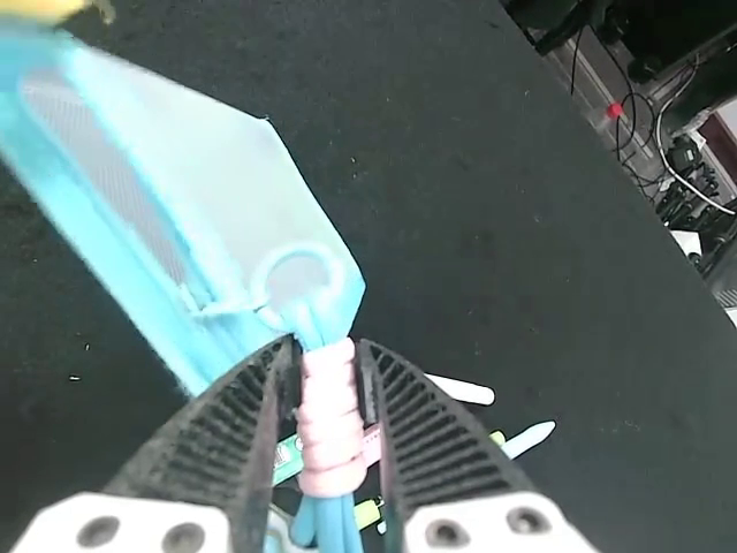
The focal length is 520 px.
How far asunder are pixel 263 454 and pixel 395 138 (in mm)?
306

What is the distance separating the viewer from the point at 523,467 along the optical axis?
1.172ft

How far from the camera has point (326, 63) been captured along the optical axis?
365mm

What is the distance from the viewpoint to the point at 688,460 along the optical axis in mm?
404

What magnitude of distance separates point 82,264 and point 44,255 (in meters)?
0.019

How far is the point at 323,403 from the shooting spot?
129 mm

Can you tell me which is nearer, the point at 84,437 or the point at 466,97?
the point at 84,437

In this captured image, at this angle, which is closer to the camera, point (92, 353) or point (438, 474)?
point (438, 474)

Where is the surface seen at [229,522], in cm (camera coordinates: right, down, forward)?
(-1.9, 3.6, 7.6)

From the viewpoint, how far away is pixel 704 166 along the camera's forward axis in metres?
1.502

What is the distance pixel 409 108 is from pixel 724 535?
16.04 inches

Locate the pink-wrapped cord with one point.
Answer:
(328, 421)

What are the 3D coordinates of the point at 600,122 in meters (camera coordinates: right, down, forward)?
(0.642, -0.394, 1.408)

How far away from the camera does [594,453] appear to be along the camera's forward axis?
377 millimetres

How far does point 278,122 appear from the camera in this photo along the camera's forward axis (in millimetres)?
345

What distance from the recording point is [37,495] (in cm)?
26.4

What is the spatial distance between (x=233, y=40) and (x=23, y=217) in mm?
168

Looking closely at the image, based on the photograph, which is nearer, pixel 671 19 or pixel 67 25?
pixel 67 25
